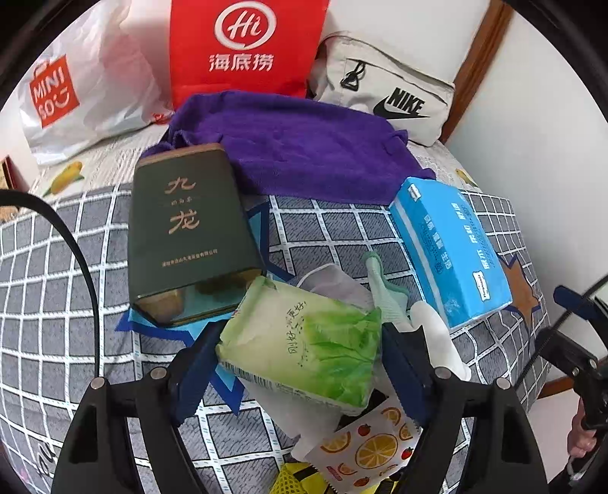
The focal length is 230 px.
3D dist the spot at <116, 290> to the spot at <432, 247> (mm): 277
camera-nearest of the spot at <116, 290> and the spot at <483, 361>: spot at <116, 290>
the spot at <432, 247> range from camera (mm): 193
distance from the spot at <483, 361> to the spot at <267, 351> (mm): 241
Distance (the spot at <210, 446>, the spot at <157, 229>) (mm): 141
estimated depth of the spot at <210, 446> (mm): 109
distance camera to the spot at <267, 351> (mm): 101
